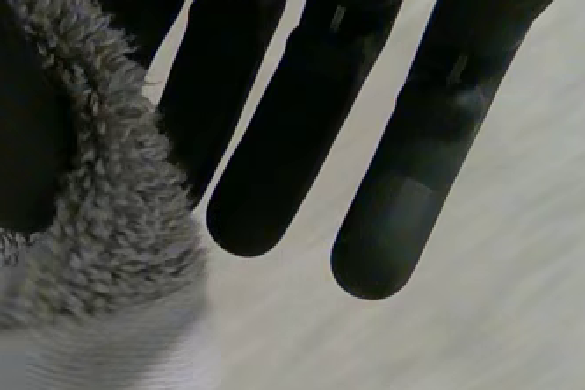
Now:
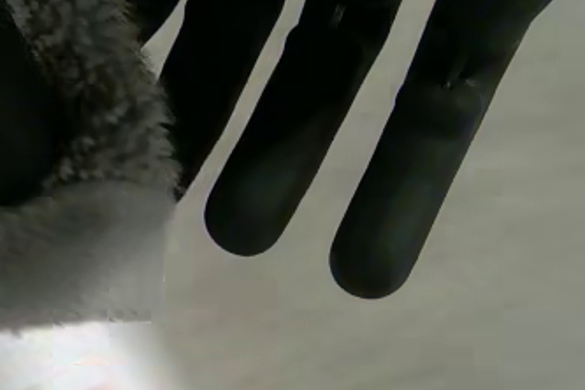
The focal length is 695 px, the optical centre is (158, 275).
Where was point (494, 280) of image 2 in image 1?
out of view
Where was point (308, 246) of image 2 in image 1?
out of view
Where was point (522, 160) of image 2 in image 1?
[439, 388]
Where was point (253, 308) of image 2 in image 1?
out of view
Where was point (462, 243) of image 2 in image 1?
out of view
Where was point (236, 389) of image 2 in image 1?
out of view
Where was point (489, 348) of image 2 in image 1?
out of view
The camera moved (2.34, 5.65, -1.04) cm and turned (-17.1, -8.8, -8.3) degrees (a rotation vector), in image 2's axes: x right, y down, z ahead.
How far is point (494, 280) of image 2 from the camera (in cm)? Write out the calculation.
Same point in image 1: out of view, so can't triangulate
Depth ≈ 56.5 cm
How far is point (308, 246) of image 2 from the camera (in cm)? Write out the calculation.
Same point in image 1: out of view, so can't triangulate
Depth ≈ 59.6 cm
